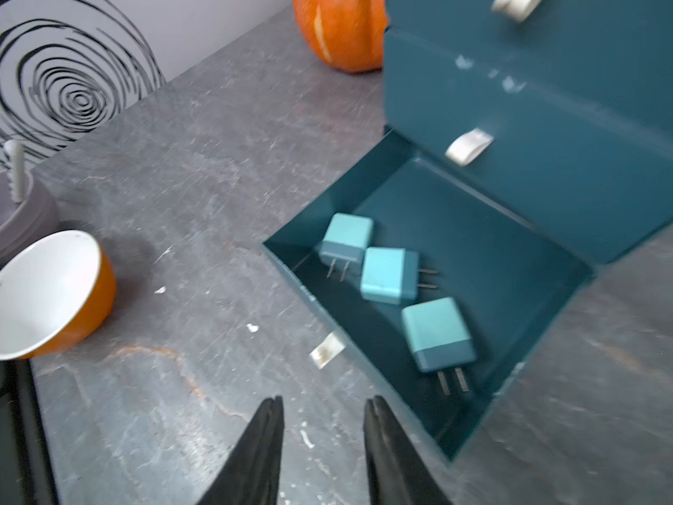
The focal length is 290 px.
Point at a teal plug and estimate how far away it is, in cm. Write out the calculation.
Pixel: (438, 337)
Edge pixels: (413, 356), (471, 339)
Size in pixels = √((471 − 413)² + (356 − 339)²) = 60 px
Real size ≈ 4.2 cm
Distance from the camera = focal length × real size ÷ size in pixels = 290 × 4.2 ÷ 60 = 20.3 cm
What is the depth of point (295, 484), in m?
0.204
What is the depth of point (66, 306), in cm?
30.1
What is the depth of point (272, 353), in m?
0.254
